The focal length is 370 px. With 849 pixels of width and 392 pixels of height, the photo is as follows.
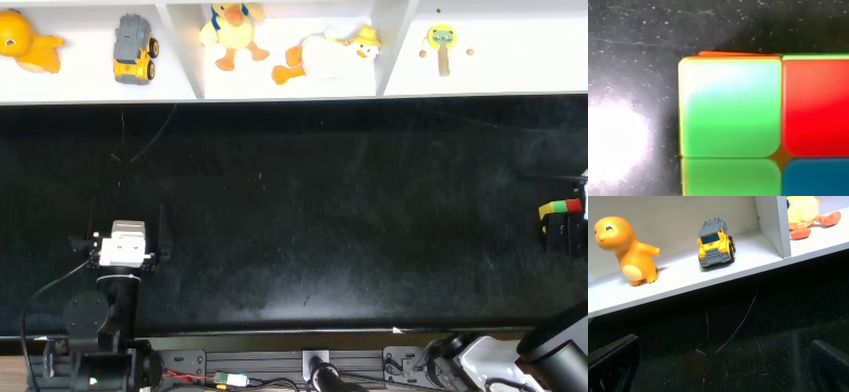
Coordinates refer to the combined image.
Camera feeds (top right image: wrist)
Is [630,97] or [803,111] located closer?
[803,111]

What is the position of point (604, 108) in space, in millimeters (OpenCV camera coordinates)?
(-44, 4, 149)

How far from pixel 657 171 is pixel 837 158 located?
8.0 centimetres

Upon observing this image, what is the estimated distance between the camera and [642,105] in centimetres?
14.7

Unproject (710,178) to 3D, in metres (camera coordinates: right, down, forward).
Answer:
(-0.002, 0.021, 0.096)

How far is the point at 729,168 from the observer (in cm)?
9.5

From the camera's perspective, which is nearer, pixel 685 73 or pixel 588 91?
pixel 685 73

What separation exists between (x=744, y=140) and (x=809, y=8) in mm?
68

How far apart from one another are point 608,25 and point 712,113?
7.2 cm

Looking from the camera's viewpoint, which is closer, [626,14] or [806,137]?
[806,137]

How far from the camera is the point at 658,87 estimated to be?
0.146m

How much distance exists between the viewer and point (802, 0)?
137 millimetres

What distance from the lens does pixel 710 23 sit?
0.141 m

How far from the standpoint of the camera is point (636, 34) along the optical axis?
0.473ft

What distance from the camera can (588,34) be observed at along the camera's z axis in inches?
5.74

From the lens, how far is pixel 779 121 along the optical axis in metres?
0.093

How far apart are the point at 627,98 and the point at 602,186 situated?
0.123 ft
